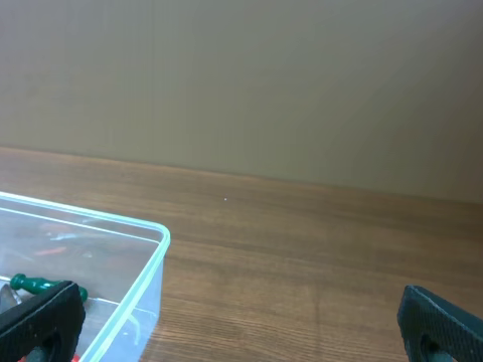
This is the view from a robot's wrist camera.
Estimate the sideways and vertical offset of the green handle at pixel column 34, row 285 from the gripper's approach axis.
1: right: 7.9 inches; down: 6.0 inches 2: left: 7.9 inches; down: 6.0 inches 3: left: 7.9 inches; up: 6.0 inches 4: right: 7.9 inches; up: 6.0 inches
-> 2
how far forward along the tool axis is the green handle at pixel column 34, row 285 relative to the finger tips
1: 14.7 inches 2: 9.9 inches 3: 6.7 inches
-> 3
